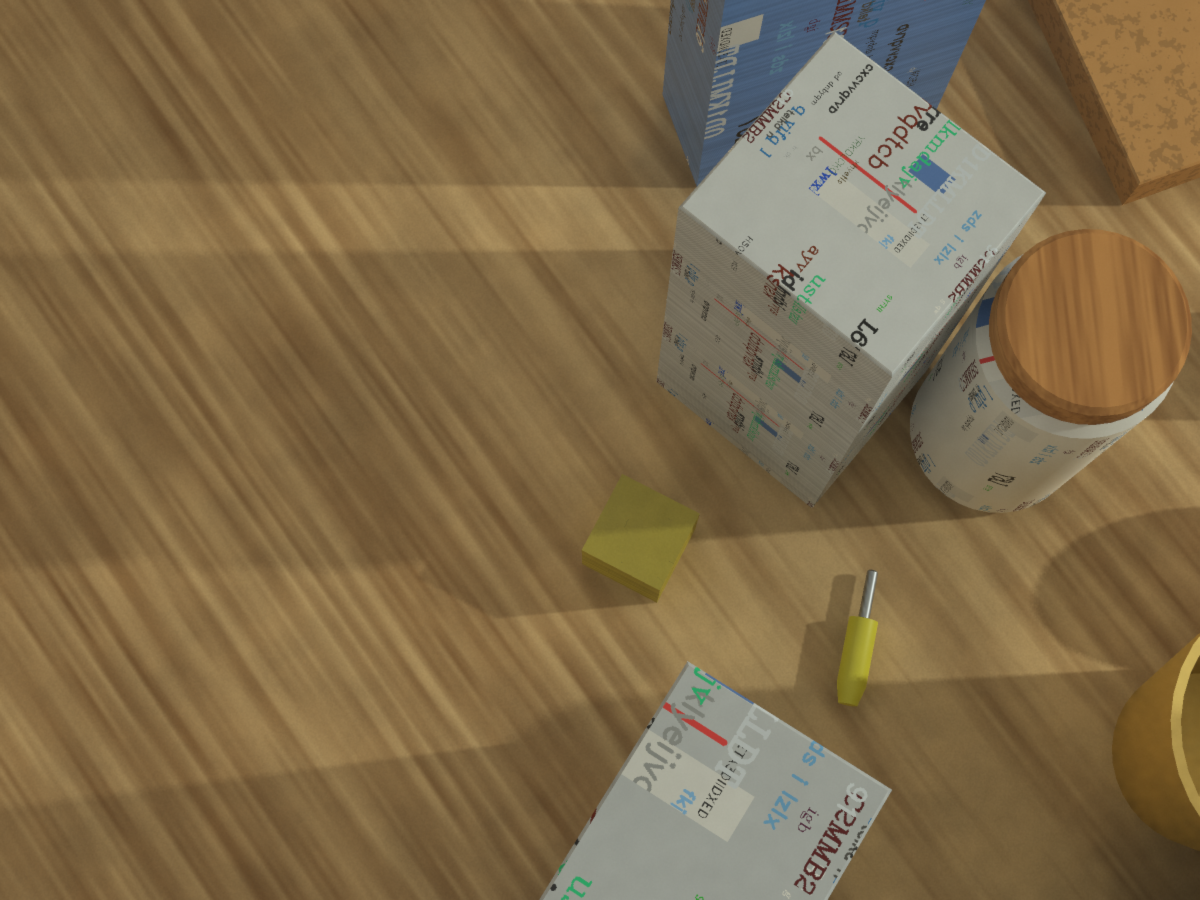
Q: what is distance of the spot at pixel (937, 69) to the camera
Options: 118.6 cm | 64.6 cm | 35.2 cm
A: 64.6 cm
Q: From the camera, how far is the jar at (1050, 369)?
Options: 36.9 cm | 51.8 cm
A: 51.8 cm
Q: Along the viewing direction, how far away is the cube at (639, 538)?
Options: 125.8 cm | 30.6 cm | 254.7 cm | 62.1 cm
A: 62.1 cm
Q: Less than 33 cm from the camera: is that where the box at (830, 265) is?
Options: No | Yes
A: No
